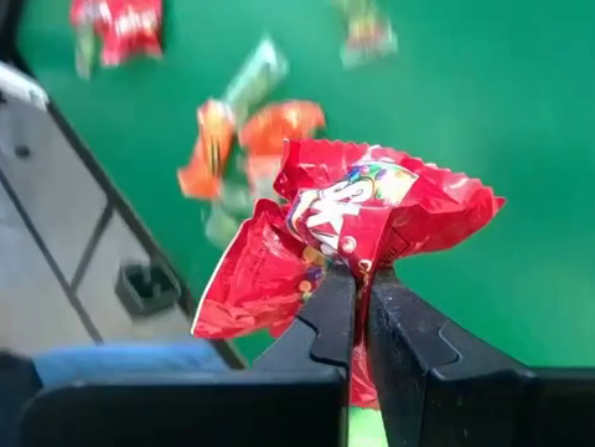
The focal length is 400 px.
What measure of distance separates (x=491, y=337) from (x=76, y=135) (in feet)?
1.64

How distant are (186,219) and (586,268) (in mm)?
329

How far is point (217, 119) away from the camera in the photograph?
0.35 meters

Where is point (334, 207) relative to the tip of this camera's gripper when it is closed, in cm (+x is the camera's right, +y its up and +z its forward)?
(-0.9, 2.2, 0.3)

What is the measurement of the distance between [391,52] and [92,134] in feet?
1.22

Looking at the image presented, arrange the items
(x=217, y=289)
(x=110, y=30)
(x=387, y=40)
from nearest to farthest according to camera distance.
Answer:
(x=217, y=289)
(x=387, y=40)
(x=110, y=30)

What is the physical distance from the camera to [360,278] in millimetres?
98

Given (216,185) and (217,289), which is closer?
(217,289)

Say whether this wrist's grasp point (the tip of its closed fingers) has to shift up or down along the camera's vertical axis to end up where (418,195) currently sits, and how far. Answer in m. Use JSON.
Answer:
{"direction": "up", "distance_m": 0.025}

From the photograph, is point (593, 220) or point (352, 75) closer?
point (593, 220)

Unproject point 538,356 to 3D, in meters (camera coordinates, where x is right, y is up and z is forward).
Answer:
(0.145, -0.080, 0.231)

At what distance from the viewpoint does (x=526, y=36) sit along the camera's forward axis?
216 mm

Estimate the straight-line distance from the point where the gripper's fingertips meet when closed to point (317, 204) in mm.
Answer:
27

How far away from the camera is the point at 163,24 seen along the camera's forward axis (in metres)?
0.39

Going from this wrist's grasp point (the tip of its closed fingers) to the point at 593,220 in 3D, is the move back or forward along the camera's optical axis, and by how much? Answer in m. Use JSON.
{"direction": "forward", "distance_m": 0.099}

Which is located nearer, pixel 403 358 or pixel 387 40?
pixel 403 358

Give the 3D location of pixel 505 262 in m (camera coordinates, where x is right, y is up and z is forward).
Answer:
(0.127, -0.024, 0.236)

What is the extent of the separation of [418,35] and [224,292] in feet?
0.70

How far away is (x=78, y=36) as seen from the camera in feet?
1.55

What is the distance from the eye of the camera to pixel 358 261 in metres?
0.10

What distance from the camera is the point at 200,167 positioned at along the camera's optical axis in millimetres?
359

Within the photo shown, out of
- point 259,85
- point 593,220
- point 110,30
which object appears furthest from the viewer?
point 110,30

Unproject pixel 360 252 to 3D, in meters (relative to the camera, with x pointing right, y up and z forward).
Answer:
(0.016, -0.007, 0.101)

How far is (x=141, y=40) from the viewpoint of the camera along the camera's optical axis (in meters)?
0.40

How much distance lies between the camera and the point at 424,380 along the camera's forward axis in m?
0.06

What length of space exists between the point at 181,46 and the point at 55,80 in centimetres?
23.9
